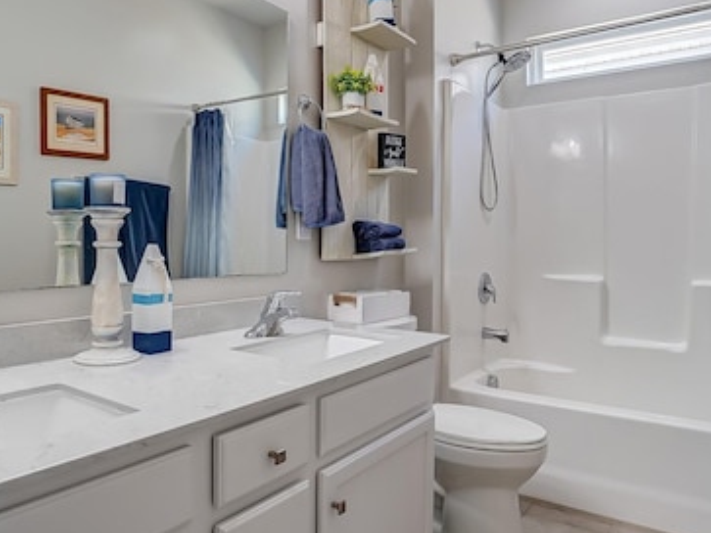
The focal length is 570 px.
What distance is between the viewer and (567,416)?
2.50 m

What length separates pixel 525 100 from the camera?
3.29 metres

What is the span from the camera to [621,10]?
302 cm

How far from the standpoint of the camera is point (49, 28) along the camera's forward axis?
1.21 m

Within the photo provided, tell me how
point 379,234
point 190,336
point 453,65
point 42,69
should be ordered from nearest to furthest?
1. point 42,69
2. point 190,336
3. point 379,234
4. point 453,65

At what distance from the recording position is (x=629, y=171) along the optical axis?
3.01 m

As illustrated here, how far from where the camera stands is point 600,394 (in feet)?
9.94

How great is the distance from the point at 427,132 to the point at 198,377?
1726 millimetres

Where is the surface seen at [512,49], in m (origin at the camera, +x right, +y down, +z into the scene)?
(0.72, -1.01, 2.71)

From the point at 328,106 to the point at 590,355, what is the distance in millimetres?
1909

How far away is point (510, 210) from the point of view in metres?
3.27

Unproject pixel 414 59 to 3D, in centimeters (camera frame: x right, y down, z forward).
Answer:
(25, -93, 255)

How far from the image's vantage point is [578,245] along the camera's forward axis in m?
3.13

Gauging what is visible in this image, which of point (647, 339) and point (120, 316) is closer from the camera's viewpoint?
point (120, 316)

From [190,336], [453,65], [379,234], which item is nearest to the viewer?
[190,336]

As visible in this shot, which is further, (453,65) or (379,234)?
(453,65)

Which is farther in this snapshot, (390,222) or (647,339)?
(647,339)

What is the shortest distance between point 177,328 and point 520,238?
7.36ft

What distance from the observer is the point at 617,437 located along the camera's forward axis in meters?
2.42

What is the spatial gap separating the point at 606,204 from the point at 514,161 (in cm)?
52

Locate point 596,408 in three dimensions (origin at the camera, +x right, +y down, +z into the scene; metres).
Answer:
(0.96, 0.57, 2.49)

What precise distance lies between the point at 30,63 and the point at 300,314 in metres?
1.19

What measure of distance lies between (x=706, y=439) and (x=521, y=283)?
116 cm
